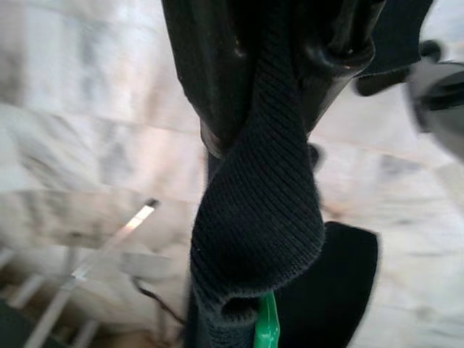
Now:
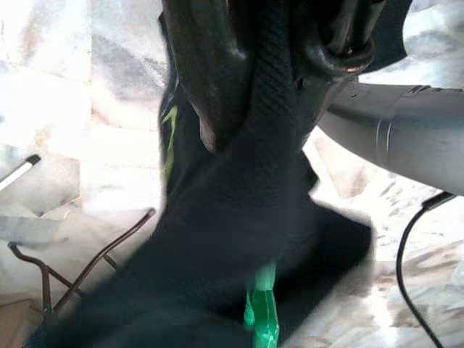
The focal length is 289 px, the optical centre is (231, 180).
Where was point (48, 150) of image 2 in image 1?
[164, 194]
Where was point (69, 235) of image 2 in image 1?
[179, 272]
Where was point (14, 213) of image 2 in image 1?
[136, 250]
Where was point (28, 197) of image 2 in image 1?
[147, 236]
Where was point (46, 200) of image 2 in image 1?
[161, 239]
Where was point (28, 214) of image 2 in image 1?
[146, 252]
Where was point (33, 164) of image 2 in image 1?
[152, 208]
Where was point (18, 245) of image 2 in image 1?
[138, 279]
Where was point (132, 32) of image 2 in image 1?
hidden
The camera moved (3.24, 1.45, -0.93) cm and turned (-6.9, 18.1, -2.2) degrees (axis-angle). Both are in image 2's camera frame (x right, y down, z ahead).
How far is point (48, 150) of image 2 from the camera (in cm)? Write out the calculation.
In image 1: (164, 194)
Lens distortion: small
Corrected for the turn = (164, 194) rotated by (6.9, -18.1, 2.2) degrees = (56, 153)
Disparity in x = 56 - 48 = 8 px, too small to triangulate
Depth by eye ≈ 86.3 cm
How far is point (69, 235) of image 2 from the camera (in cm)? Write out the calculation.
In image 1: (179, 272)
Lens distortion: small
Corrected for the turn = (179, 272) rotated by (6.9, -18.1, 2.2) degrees = (76, 239)
Disparity in x = 76 - 69 = 7 px, too small to triangulate
Depth by eye ≈ 110.3 cm
